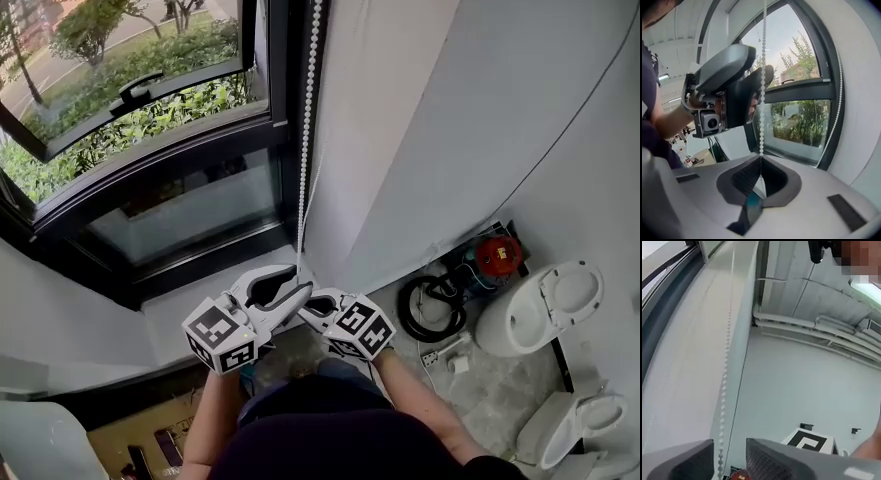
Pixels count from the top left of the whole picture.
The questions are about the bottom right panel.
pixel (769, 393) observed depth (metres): 1.724
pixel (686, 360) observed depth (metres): 0.258
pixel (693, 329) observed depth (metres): 0.299
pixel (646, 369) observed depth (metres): 0.224
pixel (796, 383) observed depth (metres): 1.901
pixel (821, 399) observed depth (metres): 1.883
